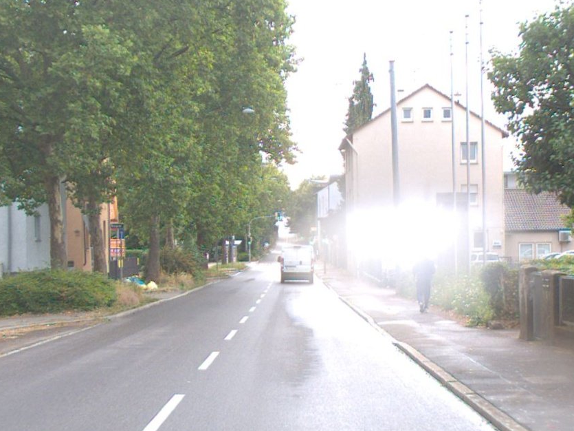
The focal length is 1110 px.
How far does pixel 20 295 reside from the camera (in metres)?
29.1

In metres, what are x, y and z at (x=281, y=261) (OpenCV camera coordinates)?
(-0.32, 2.65, 67.02)

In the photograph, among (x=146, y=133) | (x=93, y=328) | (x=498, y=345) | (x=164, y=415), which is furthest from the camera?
(x=146, y=133)

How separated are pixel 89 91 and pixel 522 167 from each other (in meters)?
14.2

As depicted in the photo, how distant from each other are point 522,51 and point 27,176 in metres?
22.0

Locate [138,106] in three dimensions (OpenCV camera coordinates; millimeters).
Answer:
(-4723, -3291, 35639)

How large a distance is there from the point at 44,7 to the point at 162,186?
2082 centimetres

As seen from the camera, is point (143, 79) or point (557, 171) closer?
point (557, 171)

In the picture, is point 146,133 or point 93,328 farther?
point 146,133

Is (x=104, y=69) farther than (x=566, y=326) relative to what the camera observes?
Yes

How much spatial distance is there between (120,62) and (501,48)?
13.5 m

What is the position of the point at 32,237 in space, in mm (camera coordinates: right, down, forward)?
(-11157, 904, 49059)

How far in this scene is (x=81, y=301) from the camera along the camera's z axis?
29.1 metres

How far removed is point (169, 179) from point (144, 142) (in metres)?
12.4

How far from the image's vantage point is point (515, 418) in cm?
1032

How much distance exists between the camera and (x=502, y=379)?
13489 mm

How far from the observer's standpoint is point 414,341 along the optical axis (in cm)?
2018

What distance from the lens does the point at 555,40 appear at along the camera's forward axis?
52.0 ft

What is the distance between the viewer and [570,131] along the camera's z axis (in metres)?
14.6

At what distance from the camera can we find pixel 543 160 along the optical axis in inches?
652

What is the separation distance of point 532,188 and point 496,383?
16.9ft

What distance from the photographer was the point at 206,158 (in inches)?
1976

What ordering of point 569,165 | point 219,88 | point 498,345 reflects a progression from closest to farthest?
point 569,165
point 498,345
point 219,88
